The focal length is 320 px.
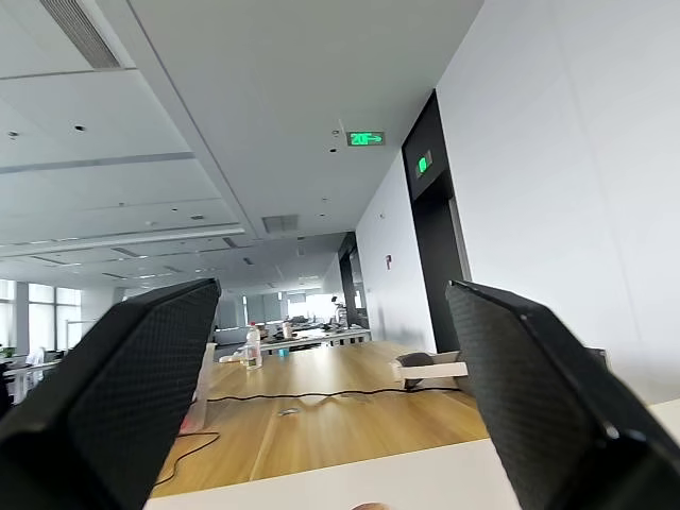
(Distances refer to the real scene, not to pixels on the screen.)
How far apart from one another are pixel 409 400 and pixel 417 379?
0.227 feet

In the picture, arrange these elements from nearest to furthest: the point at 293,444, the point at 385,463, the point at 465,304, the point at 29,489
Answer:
the point at 29,489 < the point at 465,304 < the point at 385,463 < the point at 293,444

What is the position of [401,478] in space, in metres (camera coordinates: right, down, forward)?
(0.067, 0.232, 0.362)

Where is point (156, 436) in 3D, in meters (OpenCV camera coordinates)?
(-0.038, 0.034, 0.067)

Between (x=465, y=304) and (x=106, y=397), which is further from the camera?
(x=465, y=304)

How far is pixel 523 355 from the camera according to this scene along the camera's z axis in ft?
0.21

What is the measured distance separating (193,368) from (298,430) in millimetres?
551

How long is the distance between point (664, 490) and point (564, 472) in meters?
0.01

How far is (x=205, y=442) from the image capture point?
566mm

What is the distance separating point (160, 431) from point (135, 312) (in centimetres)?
2.7

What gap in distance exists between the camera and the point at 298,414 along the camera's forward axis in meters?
0.66

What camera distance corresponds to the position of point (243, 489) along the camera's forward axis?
37.9 cm

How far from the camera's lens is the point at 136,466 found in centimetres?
6.1

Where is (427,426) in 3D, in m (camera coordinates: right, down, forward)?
(0.139, 0.249, 0.518)

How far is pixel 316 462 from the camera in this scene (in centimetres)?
44.1

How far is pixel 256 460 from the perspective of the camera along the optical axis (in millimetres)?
474

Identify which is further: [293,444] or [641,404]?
[293,444]

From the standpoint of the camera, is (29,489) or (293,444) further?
(293,444)

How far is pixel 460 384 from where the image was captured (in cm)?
64.0

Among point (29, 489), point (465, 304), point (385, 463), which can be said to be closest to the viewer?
point (29, 489)

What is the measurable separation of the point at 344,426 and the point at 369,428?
49mm

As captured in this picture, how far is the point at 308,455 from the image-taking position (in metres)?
0.47

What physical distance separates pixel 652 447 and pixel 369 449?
47.9cm
